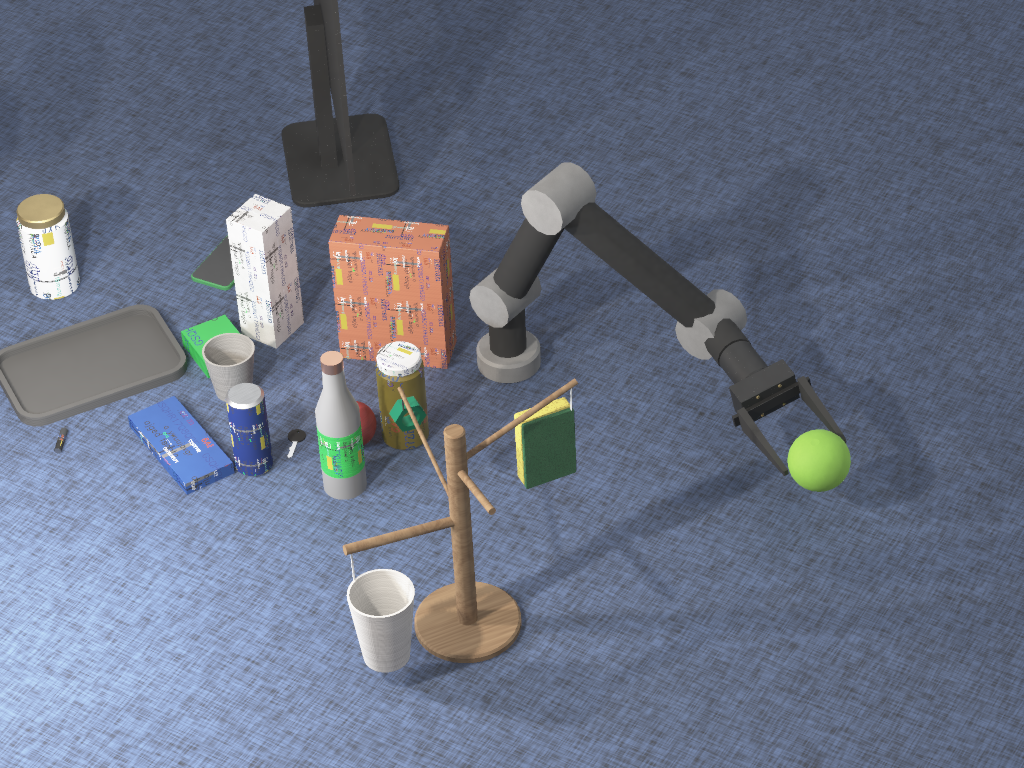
what depth is the nut at x=407, y=420 at
A) 597 cm
B) 353 cm
C) 209 cm
D) 1009 cm
Answer:
B) 353 cm
Please report the distance between the lens and the monitor at x=320, y=134.
A) 266 cm
B) 678 cm
C) 425 cm
D) 167 cm
Answer:
C) 425 cm
Quick one: depth of the spot at pixel x=390, y=302?
A) 655 cm
B) 387 cm
C) 135 cm
D) 229 cm
Answer:
B) 387 cm
